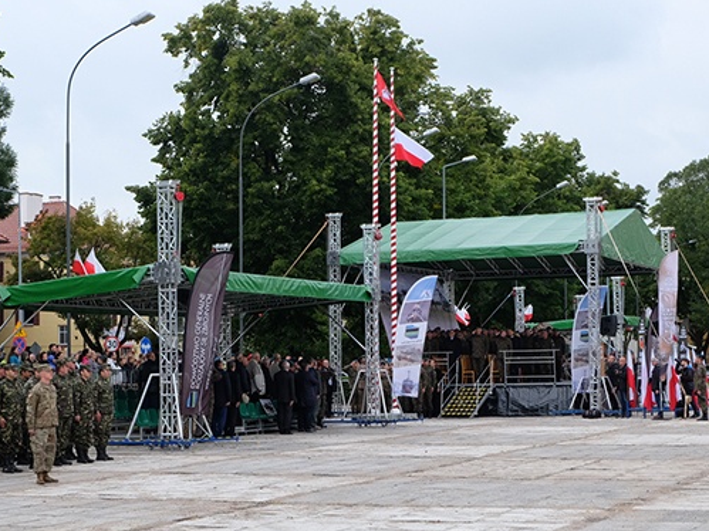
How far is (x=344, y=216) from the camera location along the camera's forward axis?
164 feet

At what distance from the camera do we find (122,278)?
25.5 meters

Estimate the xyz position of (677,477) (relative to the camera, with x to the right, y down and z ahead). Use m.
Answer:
(4.13, 2.72, 19.09)

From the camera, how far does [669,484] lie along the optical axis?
713 inches

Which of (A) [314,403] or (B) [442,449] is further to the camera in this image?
(A) [314,403]

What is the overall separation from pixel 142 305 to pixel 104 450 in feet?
26.1

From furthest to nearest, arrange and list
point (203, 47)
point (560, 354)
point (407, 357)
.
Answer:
point (203, 47), point (560, 354), point (407, 357)

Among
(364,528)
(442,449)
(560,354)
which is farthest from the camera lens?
(560,354)

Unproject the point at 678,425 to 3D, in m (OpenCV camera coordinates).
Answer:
(7.21, 3.56, 33.17)

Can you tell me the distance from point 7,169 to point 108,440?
45388 mm

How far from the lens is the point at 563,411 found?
40707 mm

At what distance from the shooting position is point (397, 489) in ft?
59.2

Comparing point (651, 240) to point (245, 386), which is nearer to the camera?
point (245, 386)

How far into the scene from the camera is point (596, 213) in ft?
126

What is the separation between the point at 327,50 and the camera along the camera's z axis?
49833 mm

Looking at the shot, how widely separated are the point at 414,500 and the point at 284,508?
162 cm

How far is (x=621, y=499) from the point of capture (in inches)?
647

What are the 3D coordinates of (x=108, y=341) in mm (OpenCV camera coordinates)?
(-8198, 2540, 48634)

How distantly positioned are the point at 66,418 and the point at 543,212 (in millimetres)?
47062

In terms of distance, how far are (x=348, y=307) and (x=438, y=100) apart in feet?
42.0

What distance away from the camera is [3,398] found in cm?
2225

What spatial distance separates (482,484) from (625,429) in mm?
13710

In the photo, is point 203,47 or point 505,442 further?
point 203,47
